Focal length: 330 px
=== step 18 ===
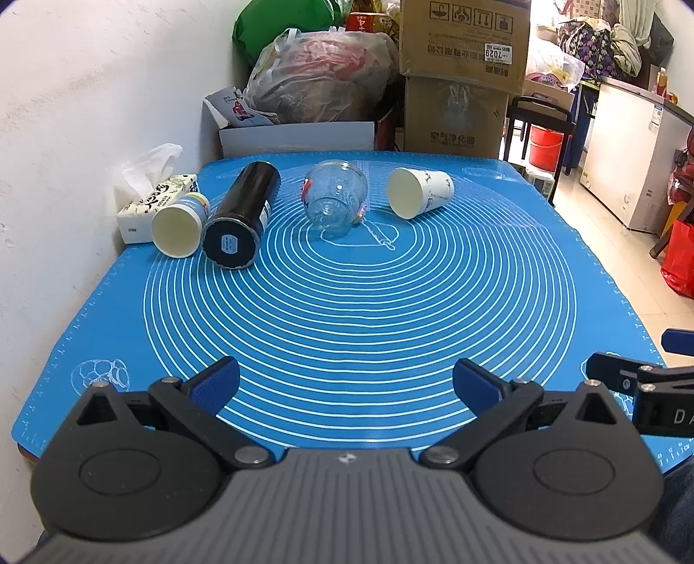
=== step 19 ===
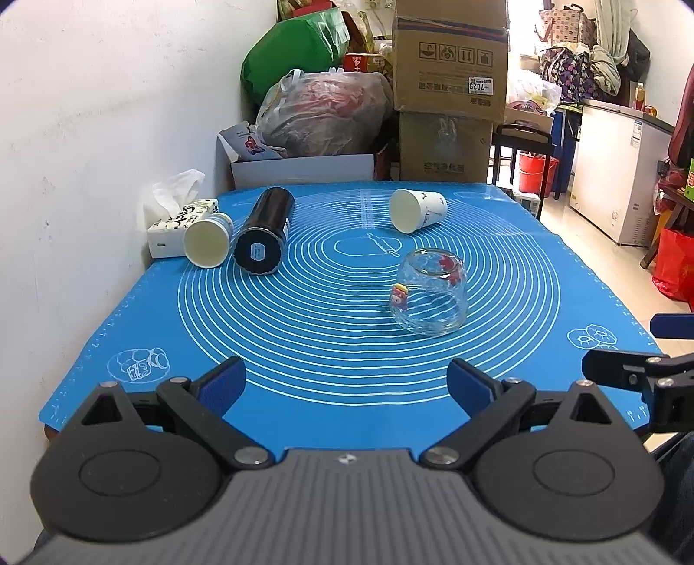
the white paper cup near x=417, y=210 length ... 95mm.
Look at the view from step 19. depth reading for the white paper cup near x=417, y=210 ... 471mm.
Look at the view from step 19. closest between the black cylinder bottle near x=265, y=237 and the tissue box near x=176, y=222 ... The black cylinder bottle.
